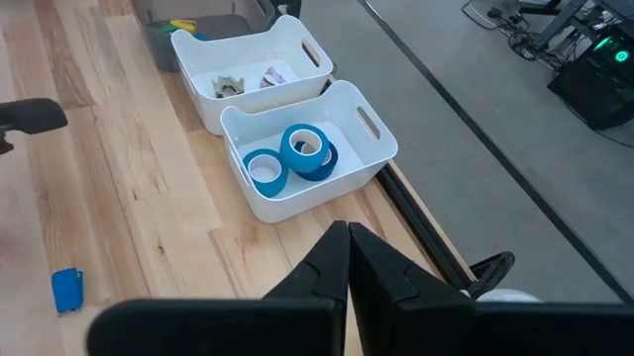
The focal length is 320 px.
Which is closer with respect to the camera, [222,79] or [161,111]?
[161,111]

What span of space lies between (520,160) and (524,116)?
0.422 meters

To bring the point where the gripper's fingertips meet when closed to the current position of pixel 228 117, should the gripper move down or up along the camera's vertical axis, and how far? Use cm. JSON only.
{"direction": "up", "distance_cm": 9.1}

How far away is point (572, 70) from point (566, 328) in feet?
9.234

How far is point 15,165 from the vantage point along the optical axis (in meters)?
0.370

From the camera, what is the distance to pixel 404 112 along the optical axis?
1.823 metres

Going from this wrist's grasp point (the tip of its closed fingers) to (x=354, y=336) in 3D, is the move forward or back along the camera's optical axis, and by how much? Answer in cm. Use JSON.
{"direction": "forward", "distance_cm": 24.9}

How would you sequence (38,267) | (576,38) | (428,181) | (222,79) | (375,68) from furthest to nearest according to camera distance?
(576,38) > (375,68) > (428,181) > (222,79) > (38,267)

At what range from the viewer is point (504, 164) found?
1.775m

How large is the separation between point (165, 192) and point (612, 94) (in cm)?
267.4

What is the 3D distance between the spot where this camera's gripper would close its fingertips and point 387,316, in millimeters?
47

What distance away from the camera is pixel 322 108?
0.475 m

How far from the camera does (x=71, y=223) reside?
352 millimetres

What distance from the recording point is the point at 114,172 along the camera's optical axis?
39.3 centimetres

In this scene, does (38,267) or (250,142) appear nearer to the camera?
(38,267)

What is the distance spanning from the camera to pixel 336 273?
68mm

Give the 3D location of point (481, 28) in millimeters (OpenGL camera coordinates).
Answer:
(1305, 1204, -2554)

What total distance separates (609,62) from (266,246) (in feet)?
8.777

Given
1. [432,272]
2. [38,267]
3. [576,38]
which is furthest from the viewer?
[576,38]

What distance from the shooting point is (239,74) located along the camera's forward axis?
51.5cm

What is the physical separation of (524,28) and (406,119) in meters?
1.707

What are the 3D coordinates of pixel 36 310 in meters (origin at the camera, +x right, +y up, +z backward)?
(-0.270, -0.126, -0.306)

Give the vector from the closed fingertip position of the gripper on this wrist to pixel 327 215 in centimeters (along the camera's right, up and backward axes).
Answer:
(0.1, -3.0, -32.0)

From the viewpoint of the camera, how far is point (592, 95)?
2.096m

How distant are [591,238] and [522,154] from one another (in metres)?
0.544

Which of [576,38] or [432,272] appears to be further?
[576,38]

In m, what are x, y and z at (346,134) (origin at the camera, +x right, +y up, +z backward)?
(0.042, 0.067, -0.490)
